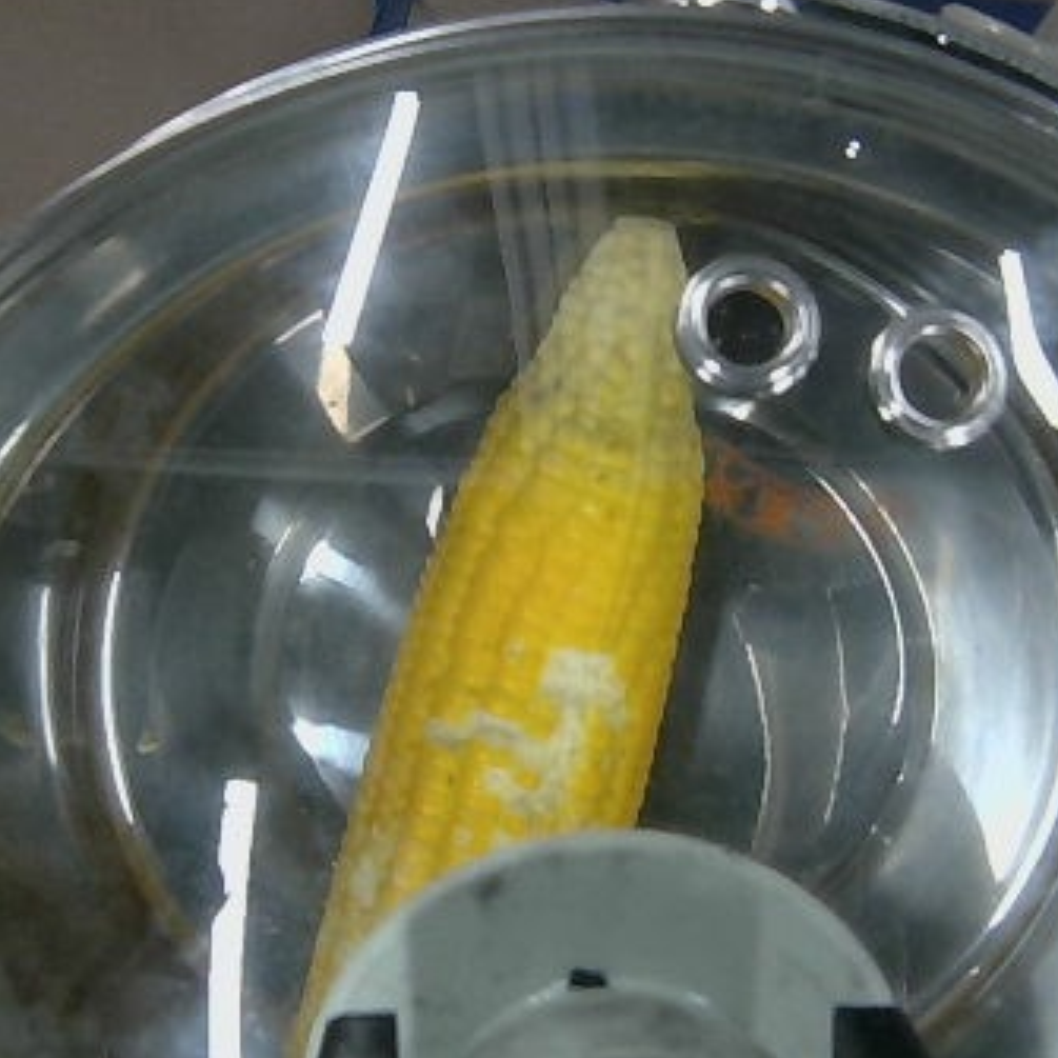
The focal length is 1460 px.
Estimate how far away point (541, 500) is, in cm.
23.9
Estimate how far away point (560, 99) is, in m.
0.189
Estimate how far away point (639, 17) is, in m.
0.181
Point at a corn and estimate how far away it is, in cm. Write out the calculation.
Pixel: (516, 727)
Opposite edges: (416, 607), (668, 679)
Size in pixels = √((668 − 416)² + (679 − 607)²) = 262 px
Actual size ≈ 4.4 cm
Depth = focal length × actual size / size in pixels = 1460 × 4.4 / 262 = 24.5 cm
